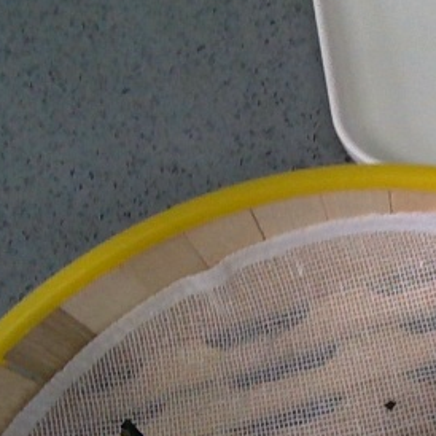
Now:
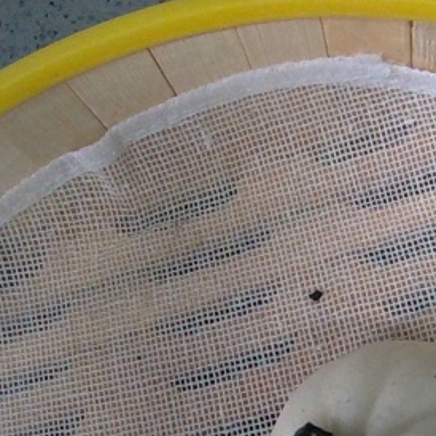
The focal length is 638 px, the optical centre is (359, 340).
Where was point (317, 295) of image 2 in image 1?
[391, 404]
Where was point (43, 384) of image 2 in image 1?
out of view
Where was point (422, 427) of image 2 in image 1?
out of view
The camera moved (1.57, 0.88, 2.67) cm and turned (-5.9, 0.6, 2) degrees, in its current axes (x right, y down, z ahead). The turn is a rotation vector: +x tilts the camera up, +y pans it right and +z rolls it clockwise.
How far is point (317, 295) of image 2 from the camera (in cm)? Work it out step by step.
In image 1: (391, 404)
Lens distortion: small
Without the rotation = (391, 404) rotated by (5.9, -0.6, -2) degrees = (385, 337)
Parallax in x = 385 - 317 = 68 px
Pixels from centre = 385 - 359 = 26 px
Depth = (focal length * move right - pixels from centre * move ahead) / parallax = (638 * 1.57 - 26 * 2.67) / 68 = (1001.66 - 69.42) / 68 = 932.24 / 68 = 13.7 cm
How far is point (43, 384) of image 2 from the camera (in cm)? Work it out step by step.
In image 1: out of view, so can't triangulate
Depth by eye: about 14.1 cm
